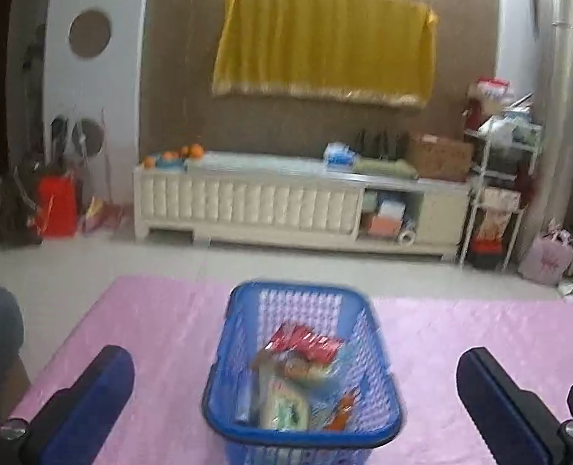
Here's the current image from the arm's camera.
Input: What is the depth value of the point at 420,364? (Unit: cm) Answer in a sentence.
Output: From where the picture was taken, the point at 420,364 is about 55.9 centimeters away.
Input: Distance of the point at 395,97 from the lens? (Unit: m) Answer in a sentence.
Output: The distance between the lens and the point at 395,97 is 1.911 meters.
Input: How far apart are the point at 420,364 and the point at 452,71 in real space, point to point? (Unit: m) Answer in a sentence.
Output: The straight-line distance between the point at 420,364 and the point at 452,71 is 1.911 meters.
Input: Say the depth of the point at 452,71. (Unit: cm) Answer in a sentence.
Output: The camera is separated from the point at 452,71 by 190.4 centimeters.
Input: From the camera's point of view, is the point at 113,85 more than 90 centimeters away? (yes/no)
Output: yes
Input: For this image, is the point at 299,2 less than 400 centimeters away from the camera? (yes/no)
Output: yes
